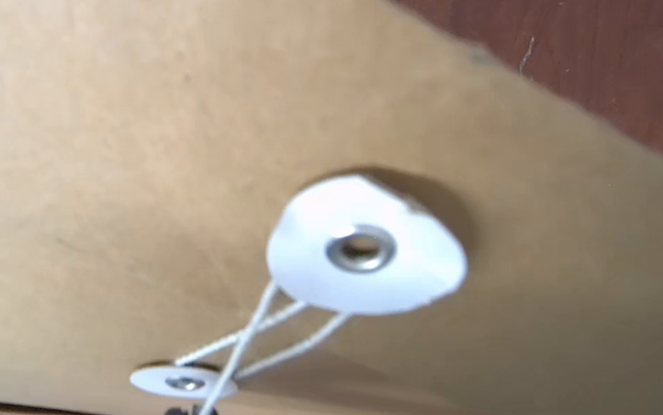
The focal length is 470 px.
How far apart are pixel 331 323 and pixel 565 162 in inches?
1.50

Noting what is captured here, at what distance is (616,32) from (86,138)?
40.7 cm

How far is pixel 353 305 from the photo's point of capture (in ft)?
0.24

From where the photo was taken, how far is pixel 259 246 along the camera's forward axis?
6.8 centimetres

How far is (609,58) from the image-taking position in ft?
1.24

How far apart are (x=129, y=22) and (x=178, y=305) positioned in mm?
56

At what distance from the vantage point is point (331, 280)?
0.07 m

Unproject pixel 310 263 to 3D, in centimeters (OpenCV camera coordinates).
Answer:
(-0.3, 0.7, 6.5)

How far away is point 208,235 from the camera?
67 millimetres

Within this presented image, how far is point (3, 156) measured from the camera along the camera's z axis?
0.167 ft

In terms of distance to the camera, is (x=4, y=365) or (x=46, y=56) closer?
(x=46, y=56)

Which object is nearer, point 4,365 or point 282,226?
point 282,226

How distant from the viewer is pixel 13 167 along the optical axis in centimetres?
5.3

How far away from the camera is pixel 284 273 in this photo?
0.219 ft

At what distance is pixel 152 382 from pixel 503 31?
1.179 feet

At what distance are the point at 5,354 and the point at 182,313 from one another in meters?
0.06

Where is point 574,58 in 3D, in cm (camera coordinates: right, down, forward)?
(15.8, -9.8, 37.9)

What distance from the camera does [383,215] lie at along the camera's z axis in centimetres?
5.9

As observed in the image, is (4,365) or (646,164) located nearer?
(646,164)

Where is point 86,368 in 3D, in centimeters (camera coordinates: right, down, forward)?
(-6.0, 3.7, 10.8)
